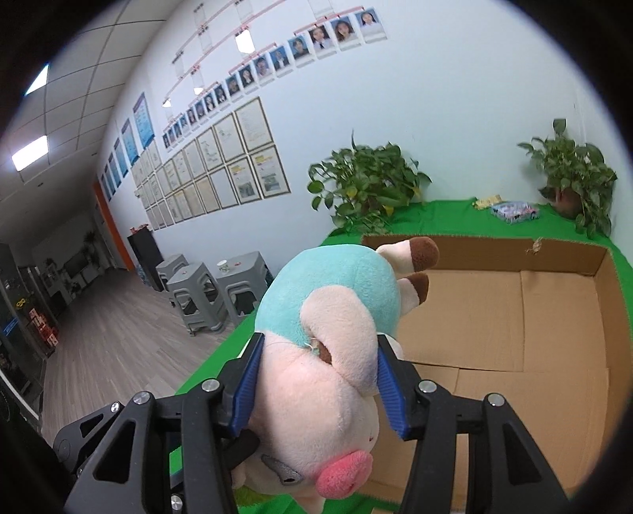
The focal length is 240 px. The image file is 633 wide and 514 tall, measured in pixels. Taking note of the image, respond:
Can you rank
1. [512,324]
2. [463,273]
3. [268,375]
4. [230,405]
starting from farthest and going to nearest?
[463,273]
[512,324]
[268,375]
[230,405]

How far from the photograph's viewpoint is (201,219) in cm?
201.1

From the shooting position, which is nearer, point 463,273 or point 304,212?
point 463,273

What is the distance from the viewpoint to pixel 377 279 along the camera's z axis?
0.417 feet

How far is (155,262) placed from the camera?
2.913 meters

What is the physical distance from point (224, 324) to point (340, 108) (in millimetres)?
1797

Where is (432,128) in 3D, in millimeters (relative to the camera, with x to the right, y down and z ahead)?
(488, -629, 838)

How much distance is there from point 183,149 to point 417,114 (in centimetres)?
180.8

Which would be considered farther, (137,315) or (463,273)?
(137,315)

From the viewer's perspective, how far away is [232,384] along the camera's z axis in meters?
0.078

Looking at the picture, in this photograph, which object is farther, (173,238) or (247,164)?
(173,238)

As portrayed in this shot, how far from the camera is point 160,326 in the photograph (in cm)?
216.4

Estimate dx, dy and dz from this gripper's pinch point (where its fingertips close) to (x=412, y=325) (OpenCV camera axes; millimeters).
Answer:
(128, 38, 191)

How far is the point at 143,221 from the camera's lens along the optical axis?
2.837 meters

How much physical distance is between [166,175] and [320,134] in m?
1.769

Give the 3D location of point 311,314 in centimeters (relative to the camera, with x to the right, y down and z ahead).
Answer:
(-0.4, 1.9, 11.0)

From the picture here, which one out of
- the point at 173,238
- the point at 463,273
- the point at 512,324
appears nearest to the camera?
the point at 512,324

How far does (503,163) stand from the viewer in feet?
2.474

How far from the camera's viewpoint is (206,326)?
1.872 meters

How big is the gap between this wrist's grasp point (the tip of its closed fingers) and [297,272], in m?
0.039

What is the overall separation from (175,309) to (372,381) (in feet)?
9.427

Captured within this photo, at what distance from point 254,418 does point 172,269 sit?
2.577m

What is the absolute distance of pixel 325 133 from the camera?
1.092 metres

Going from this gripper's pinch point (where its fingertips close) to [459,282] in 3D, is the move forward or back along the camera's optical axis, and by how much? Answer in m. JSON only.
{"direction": "forward", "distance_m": 0.211}

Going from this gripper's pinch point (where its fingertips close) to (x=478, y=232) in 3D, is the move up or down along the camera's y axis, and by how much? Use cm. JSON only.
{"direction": "up", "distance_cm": 17.0}

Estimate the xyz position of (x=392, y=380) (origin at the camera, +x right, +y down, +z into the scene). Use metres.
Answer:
(0.026, 0.039, 0.080)

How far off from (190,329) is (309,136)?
1776 mm
